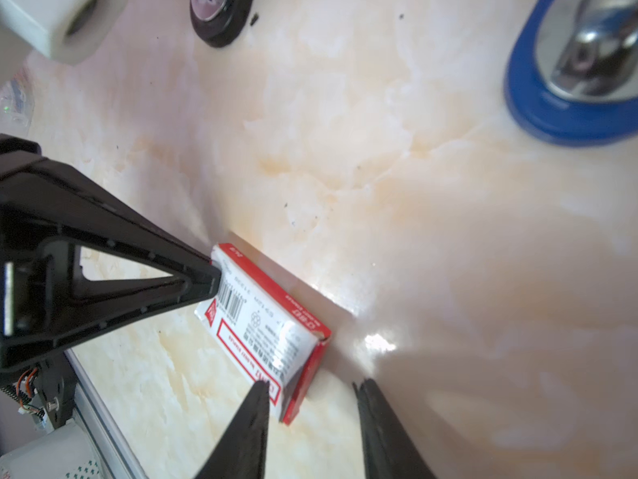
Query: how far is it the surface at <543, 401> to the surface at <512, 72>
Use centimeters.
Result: about 8.3 cm
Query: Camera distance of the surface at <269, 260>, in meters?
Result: about 0.126 m
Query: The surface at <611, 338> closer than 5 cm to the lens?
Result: no
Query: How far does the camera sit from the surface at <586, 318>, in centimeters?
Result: about 7.1 cm
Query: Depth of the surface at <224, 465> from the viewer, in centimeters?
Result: about 6.0 cm
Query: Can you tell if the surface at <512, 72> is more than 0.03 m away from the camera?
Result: yes
